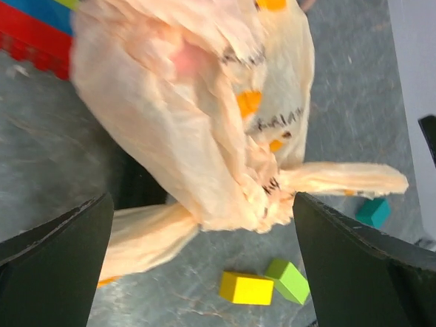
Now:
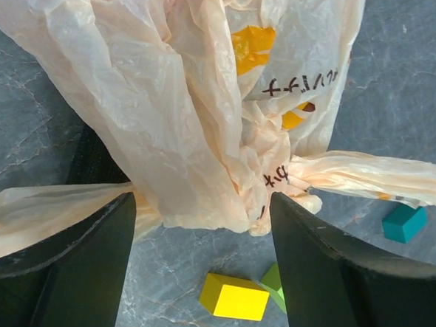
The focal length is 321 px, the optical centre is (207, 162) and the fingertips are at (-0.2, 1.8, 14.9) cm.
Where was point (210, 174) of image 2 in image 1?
[229, 189]
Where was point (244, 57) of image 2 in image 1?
[243, 109]
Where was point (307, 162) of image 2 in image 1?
[290, 173]
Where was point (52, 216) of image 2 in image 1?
[122, 232]
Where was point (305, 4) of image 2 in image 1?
[277, 71]
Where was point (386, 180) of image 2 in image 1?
[348, 180]
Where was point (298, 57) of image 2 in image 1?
[276, 104]
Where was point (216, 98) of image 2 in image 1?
[230, 139]
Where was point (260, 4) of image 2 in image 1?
[252, 80]
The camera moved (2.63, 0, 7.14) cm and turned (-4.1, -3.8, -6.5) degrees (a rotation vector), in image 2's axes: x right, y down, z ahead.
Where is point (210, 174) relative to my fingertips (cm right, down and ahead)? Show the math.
Same point in image 1: (229, 189)
Lens distortion: small
Corrected for the turn = (229, 189) rotated by (4.1, 3.8, 6.5) degrees = (248, 170)
Disparity in x = 248 − 210 = 38 px
Pixels from centre = 248 − 207 = 41 px
Depth = (focal length × move right − pixels from centre × move ahead) ÷ disparity = (321 × 2.63 − 41 × 7.14) ÷ 38 = (844.23 − 292.74) ÷ 38 = 551.49 ÷ 38 = 14.5 cm
Right of the camera = (x − centre x) × depth ÷ focal length = (210 − 207) × 14.5 ÷ 321 = 0.1 cm
Down from the camera = (y − centre y) × depth ÷ focal length = (174 − 162) × 14.5 ÷ 321 = 0.5 cm
From the fingertips = (right, down, depth) − fingertips = (0.1, 0.5, 14.5) − (-0.2, 1.8, 14.9) = (0.3, -1.3, -0.4) cm
Would the fingertips close on that exact spot? maybe
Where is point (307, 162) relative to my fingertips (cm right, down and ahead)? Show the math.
Same point in image 1: (290, 173)
Lens distortion: small
Corrected for the turn = (290, 173) rotated by (4.1, 3.8, 6.5) degrees = (312, 161)
Disparity in x = 312 − 307 = 5 px, too small to triangulate
Depth ≈ 20.4 cm
Right of the camera = (x − centre x) × depth ÷ focal length = (307 − 207) × 20.4 ÷ 321 = 6.4 cm
Down from the camera = (y − centre y) × depth ÷ focal length = (162 − 162) × 20.4 ÷ 321 = 0.0 cm
From the fingertips = (right, down, depth) − fingertips = (6.4, 0.0, 20.4) − (-0.2, 1.8, 14.9) = (6.6, -1.8, 5.5) cm
Would the fingertips close on that exact spot? no
